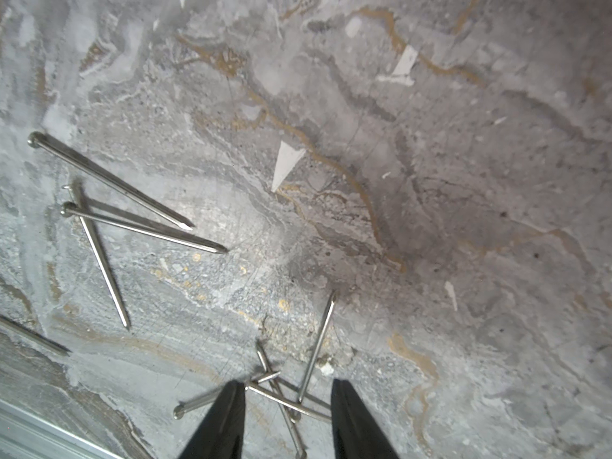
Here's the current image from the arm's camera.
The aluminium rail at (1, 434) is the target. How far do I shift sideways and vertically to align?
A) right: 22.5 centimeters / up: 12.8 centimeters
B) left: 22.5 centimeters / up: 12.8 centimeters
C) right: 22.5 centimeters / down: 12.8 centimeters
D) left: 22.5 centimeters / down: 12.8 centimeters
D)
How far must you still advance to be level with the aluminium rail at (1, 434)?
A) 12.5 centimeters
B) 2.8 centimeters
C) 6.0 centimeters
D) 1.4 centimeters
C)
